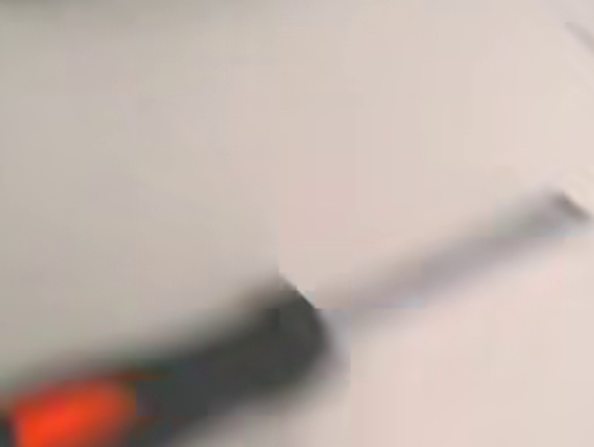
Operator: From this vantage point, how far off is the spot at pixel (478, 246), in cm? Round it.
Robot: 22 centimeters
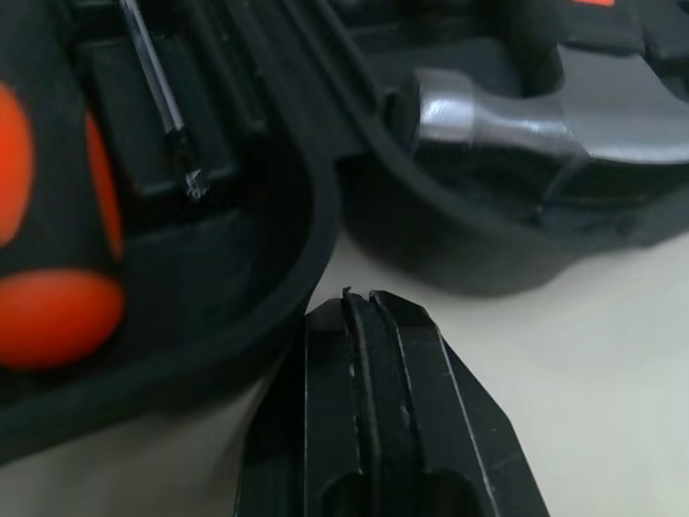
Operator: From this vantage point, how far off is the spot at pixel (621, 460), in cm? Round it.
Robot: 10 centimeters
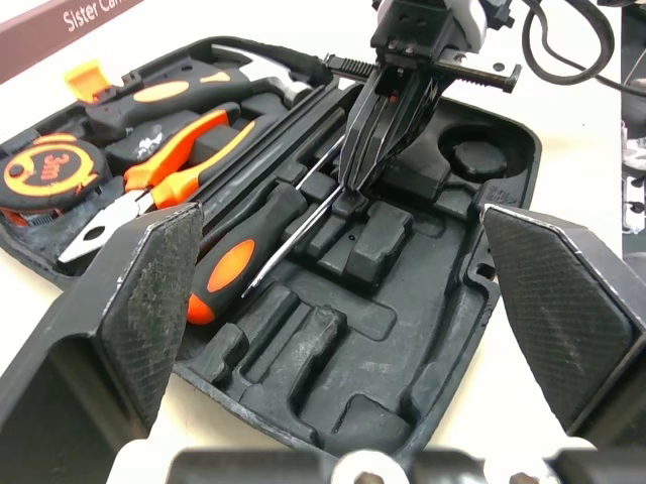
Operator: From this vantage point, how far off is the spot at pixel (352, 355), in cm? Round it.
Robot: 19 centimeters
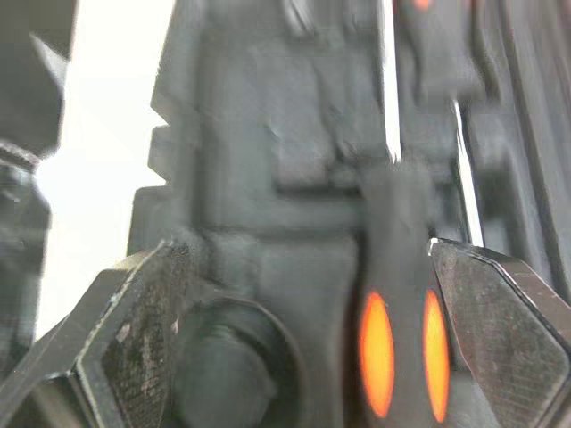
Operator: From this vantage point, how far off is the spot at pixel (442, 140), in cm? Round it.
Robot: 13 centimeters
